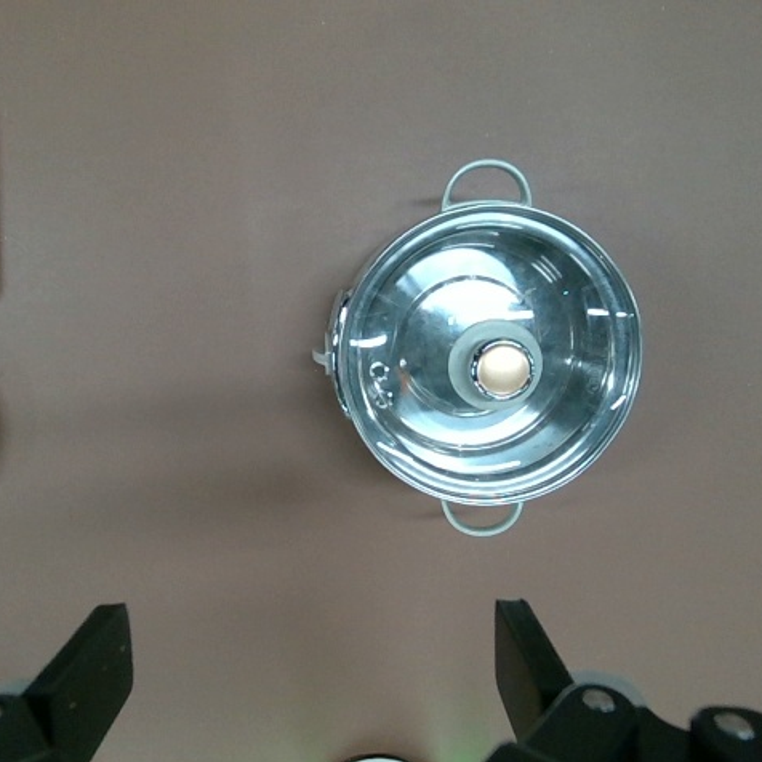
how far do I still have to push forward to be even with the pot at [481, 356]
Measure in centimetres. around 29.3 centimetres
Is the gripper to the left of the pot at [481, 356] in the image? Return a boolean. true
